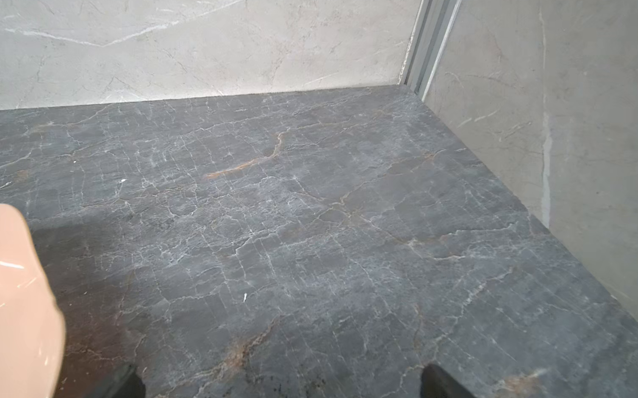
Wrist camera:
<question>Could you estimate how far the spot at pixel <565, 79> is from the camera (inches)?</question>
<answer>11.7 in</answer>
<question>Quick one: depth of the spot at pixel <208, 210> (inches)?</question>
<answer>9.6 in</answer>
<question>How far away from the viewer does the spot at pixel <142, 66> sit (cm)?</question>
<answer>35.9 cm</answer>
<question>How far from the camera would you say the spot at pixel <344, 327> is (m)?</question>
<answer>0.188 m</answer>
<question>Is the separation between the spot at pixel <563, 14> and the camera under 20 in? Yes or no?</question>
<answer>yes</answer>
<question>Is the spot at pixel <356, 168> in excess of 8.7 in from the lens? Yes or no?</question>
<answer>yes</answer>
